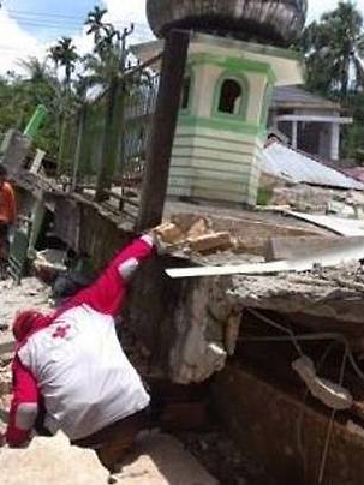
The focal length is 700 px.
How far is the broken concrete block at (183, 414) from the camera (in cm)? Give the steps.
Endpoints: (159, 417), (208, 415)
Real span ≈ 35.5 cm
Span in the image = sqrt((208 - 159)^2 + (417 - 415)^2) = 49 px
Depth = focal length * real span / span in the image = 700 * 35.5 / 49 = 507.1 cm
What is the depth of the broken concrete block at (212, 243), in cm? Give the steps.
Endpoints: (188, 246), (232, 238)
Real span ≈ 27.0 cm
Span in the image = sqrt((232 - 188)^2 + (246 - 238)^2) = 45 px
Depth = focal length * real span / span in the image = 700 * 27.0 / 45 = 420.0 cm
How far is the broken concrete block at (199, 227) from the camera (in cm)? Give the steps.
Endpoints: (186, 232), (210, 224)
Real span ≈ 15.8 cm
Span in the image = sqrt((210 - 186)^2 + (232 - 224)^2) = 25 px
Depth = focal length * real span / span in the image = 700 * 15.8 / 25 = 442.4 cm
